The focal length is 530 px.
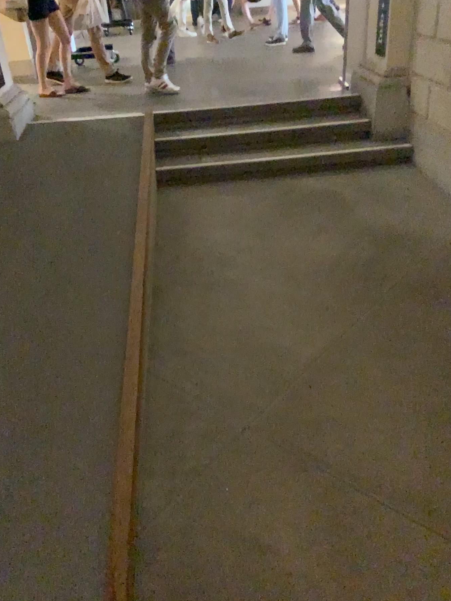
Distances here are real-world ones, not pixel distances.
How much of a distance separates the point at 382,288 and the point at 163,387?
1.27 meters

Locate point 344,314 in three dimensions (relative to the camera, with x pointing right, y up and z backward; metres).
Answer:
(0.58, -0.07, -2.60)

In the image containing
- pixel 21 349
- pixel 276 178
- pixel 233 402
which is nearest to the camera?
pixel 233 402

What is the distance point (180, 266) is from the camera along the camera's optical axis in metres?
3.11

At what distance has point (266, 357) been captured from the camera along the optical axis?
2346 millimetres

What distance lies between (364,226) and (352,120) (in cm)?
156

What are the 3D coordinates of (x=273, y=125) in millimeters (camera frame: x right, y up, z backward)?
(421, 1524, -4602)

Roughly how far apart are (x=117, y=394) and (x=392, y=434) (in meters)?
1.01

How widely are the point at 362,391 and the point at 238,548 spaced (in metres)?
0.82

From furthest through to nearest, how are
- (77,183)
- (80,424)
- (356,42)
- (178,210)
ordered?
(356,42) → (178,210) → (77,183) → (80,424)

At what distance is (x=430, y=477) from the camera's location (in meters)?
1.75

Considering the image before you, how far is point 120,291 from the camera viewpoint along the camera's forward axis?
8.33 feet

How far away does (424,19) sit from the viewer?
3.76m

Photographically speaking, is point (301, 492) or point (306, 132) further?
point (306, 132)

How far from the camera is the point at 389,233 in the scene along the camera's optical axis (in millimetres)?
3299

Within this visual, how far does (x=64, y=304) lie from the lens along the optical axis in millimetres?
2486

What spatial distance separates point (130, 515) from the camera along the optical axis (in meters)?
1.62

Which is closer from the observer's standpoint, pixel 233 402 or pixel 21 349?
pixel 233 402

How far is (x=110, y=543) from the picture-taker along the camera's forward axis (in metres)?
1.52

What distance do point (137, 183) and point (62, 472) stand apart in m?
2.21

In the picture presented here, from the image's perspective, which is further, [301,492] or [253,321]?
[253,321]

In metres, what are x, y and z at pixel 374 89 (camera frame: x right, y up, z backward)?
(1.22, 1.73, -4.34)

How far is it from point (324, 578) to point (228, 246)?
2123 mm
